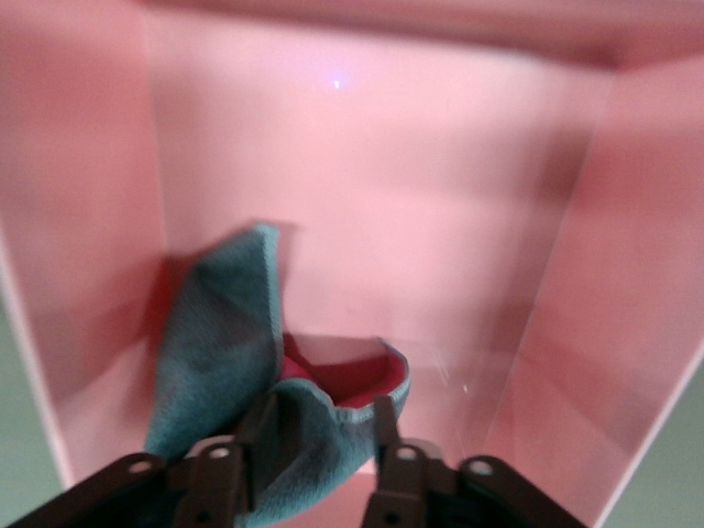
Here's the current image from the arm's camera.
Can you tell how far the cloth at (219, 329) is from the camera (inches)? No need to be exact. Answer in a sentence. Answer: The scene depth at the cloth at (219, 329) is 8 inches.
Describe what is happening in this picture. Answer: A black two-fingered gripper is reaching into a pink, box-like container. A rumpled blue-grey cloth with a red patch showing is between and around its fingers. A green surface is visible outside the container.
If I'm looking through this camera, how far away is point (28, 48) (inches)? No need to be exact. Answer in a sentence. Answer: The distance between the lens and point (28, 48) is 5 inches.
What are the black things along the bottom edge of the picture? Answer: The gripper's fingers
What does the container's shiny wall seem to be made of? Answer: Smooth plastic, by the look of it
